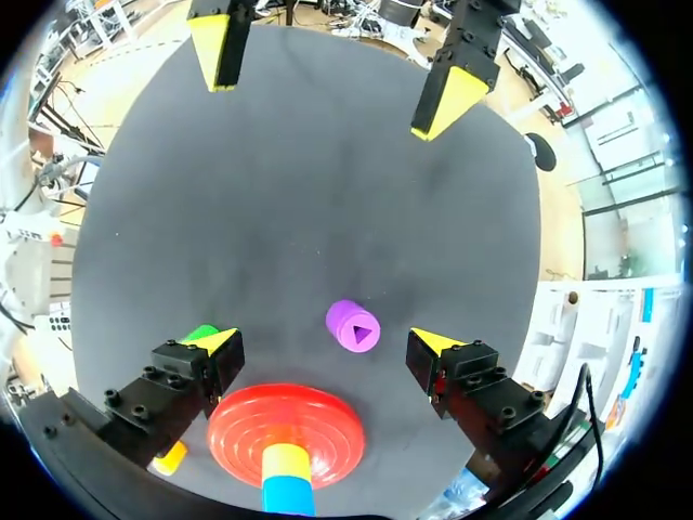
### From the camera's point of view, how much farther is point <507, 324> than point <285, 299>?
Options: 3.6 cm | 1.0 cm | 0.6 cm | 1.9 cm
3.6 cm

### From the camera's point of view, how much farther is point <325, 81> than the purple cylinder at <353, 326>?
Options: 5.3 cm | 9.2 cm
5.3 cm

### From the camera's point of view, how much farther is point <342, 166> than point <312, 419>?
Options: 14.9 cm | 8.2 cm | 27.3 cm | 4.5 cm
4.5 cm

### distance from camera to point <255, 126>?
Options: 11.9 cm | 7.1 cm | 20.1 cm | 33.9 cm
20.1 cm

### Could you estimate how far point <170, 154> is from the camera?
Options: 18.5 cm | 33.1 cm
18.5 cm

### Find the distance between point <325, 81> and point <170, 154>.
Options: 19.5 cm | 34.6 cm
19.5 cm

